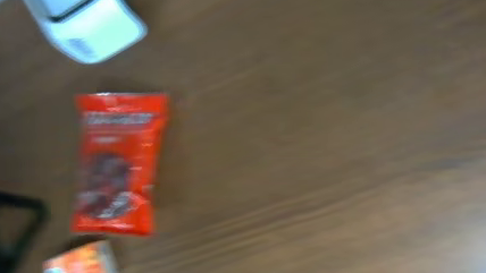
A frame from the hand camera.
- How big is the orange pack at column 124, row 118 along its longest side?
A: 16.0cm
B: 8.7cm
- A
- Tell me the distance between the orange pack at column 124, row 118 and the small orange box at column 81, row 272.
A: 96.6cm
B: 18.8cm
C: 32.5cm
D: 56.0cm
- B
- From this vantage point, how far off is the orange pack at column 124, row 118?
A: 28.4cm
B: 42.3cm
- B
